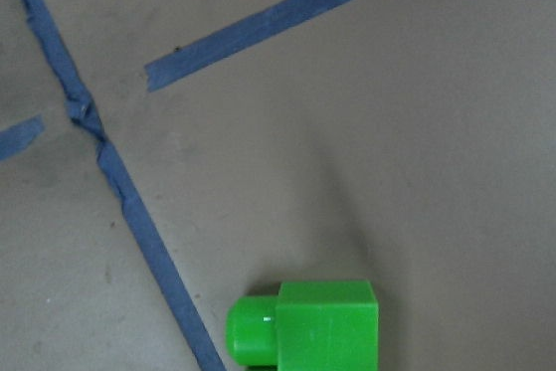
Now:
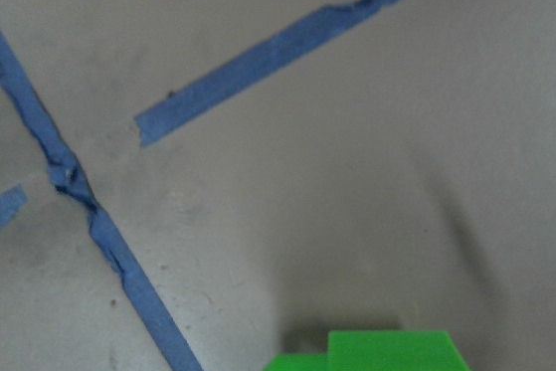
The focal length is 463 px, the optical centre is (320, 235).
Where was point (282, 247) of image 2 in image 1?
[262, 187]
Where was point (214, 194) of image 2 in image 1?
[207, 137]
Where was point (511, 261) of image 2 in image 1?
[448, 213]
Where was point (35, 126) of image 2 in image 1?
[57, 66]
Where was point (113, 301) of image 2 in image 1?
[113, 223]
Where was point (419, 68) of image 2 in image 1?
[385, 46]
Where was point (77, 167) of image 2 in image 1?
[91, 104]
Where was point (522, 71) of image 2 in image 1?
[468, 57]
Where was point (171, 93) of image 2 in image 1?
[178, 48]
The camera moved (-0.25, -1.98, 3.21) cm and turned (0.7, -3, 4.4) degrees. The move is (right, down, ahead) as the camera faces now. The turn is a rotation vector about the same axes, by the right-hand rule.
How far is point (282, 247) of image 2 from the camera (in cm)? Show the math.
Match in image 1: (262, 187)
Lens distortion: small
Without the rotation = (262, 187) rotated by (-0.7, 3, -4.4) degrees = (283, 197)
Parallax in y = 197 − 247 = -50 px
Pixels from centre = 197 − 235 = -38 px
Depth = (focal length × move down − pixels from centre × move ahead) / parallax = (463 × (-1.98) − (-38) × 3.21) / (-50) = (-916.74 − (-121.98)) / (-50) = -794.76 / (-50) = 15.9 cm
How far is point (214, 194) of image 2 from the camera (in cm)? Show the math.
Match in image 1: (207, 137)
Lens distortion: small
Without the rotation = (207, 137) rotated by (-0.7, 3, -4.4) degrees = (226, 152)
Parallax in y = 152 − 194 = -42 px
Pixels from centre = 152 − 235 = -83 px
Depth = (focal length × move down − pixels from centre × move ahead) / parallax = (463 × (-1.98) − (-83) × 3.21) / (-42) = (-916.74 − (-266.43)) / (-42) = -650.31 / (-42) = 15.5 cm
